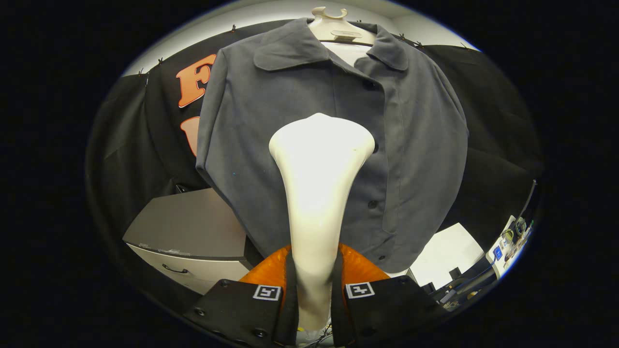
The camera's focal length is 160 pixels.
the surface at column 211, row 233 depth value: 25.8 cm.
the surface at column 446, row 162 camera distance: 20.5 cm.
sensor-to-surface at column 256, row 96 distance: 15.2 cm.
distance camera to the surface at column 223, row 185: 16.2 cm.
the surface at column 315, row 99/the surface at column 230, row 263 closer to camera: The surface at column 315, row 99.
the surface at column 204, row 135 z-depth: 13.8 cm.
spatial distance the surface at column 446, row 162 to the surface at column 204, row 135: 37.3 cm.
